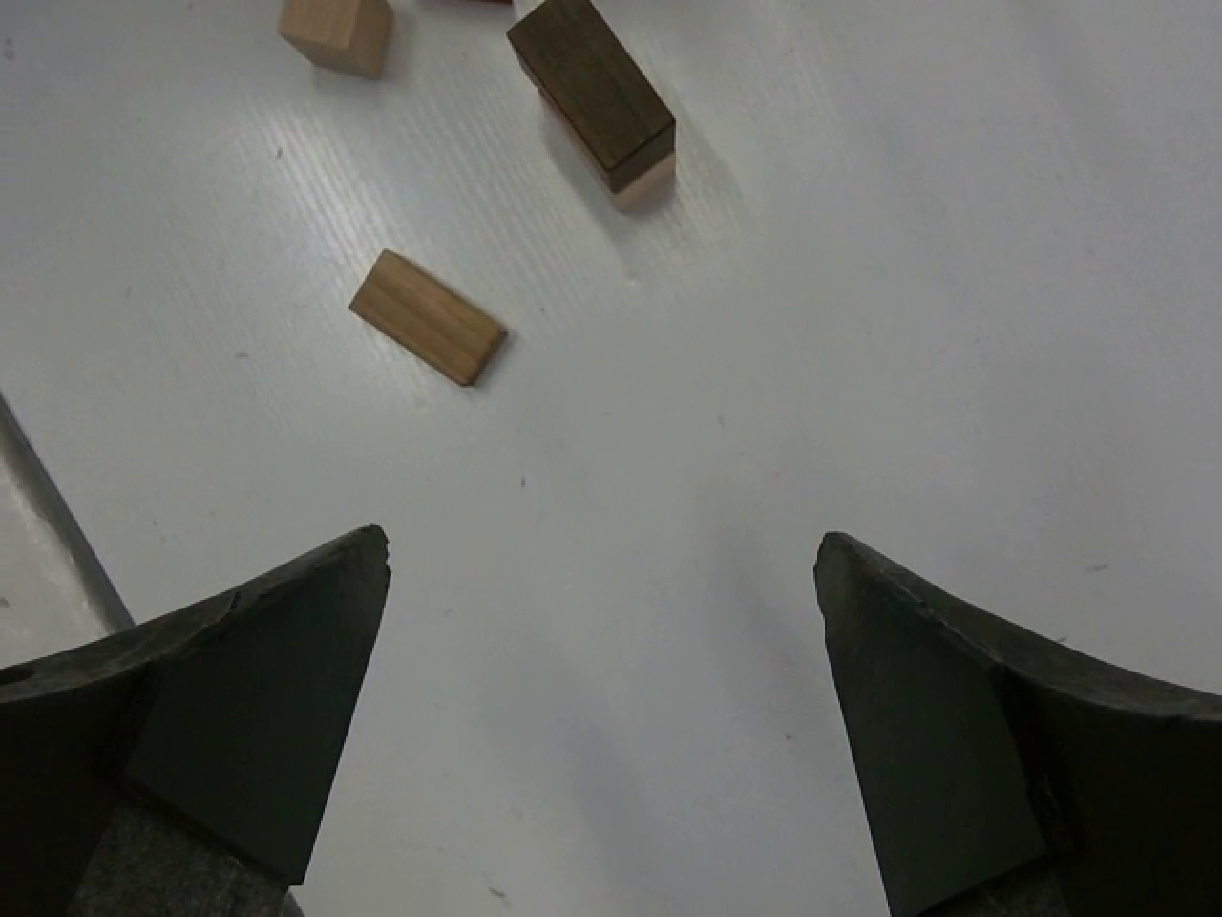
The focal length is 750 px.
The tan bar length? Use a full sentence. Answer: The longest measurement of the tan bar is around 6.1 centimeters.
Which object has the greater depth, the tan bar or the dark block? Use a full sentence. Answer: Given the tan bar and the dark block, the farther one from the lens is the tan bar.
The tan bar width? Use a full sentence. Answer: From the image, the width of the tan bar is estimated at 2.9 centimeters.
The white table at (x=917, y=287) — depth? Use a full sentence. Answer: In camera coordinates, the white table has a depth of 31.2 centimeters.
